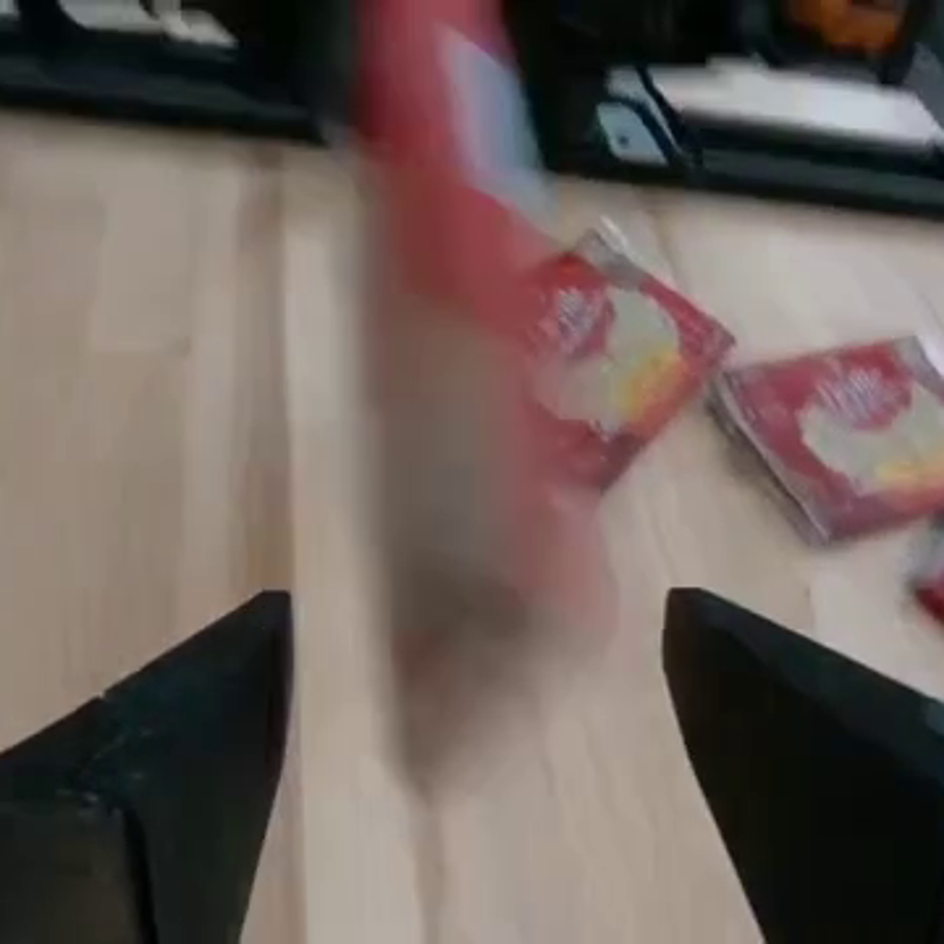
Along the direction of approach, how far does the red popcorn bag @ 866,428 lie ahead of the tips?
Approx. 32.3 centimetres.
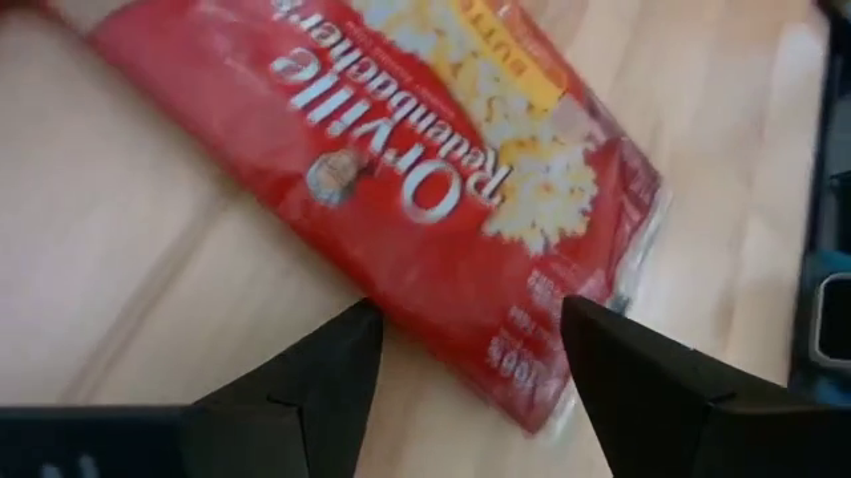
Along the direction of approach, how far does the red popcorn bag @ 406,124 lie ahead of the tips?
Approx. 0.7 centimetres.
